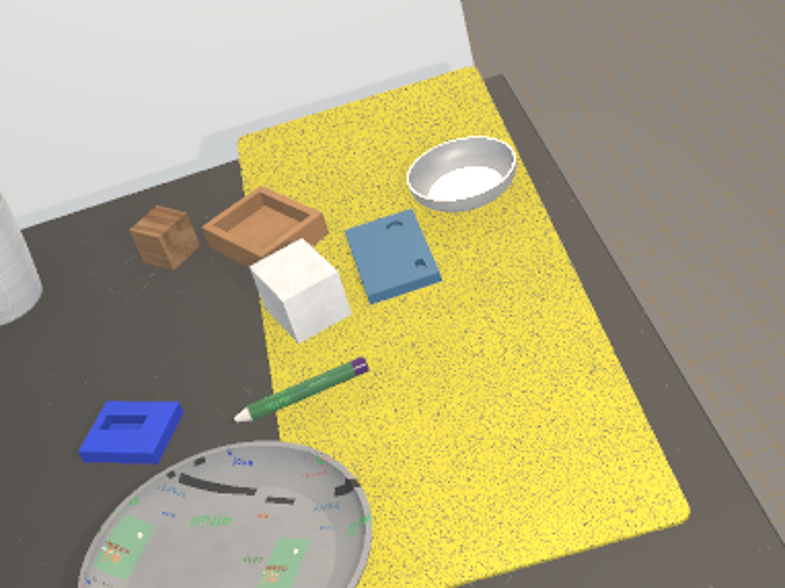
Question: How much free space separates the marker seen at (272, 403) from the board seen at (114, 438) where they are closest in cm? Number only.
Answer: 5.3

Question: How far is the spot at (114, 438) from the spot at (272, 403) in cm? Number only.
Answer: 13.4

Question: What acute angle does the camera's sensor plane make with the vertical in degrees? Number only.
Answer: 37

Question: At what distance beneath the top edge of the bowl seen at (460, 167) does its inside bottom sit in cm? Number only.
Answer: 2.3

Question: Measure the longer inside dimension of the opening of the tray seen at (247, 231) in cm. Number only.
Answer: 7.9

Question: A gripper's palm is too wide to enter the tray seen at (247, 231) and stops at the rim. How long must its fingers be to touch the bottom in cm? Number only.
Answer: 1.6

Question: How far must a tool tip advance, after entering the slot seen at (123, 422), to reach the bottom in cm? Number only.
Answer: 1.0

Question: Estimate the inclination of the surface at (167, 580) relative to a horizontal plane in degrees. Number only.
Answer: 0

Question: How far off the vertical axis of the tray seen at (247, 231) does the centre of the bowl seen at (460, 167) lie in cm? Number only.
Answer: 19.0

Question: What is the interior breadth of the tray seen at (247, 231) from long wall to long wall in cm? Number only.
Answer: 5.9

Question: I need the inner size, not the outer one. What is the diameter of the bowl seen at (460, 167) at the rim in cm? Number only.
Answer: 9.7

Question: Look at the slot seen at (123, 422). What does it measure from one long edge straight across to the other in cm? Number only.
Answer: 1.7

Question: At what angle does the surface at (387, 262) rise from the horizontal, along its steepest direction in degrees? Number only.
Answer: 0

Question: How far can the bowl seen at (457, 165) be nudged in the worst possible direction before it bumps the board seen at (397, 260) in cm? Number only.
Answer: 0.8

